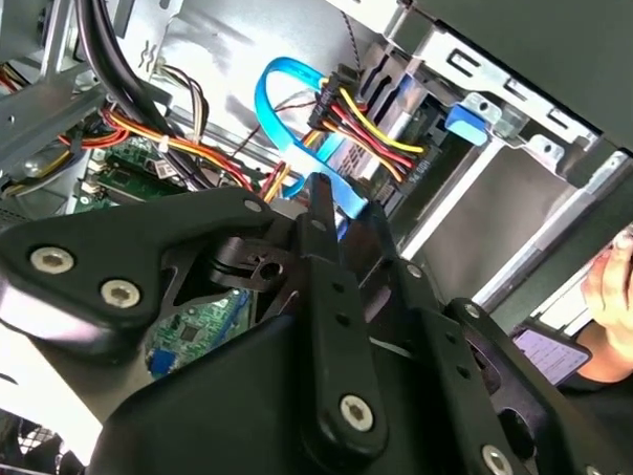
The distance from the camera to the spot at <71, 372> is 6 cm.
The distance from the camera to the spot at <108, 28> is 17 cm.
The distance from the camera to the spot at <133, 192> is 30 cm.
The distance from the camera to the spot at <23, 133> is 20 cm.
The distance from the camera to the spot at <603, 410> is 58 cm.
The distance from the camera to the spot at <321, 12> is 28 cm.
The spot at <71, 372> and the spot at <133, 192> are 26 cm apart.
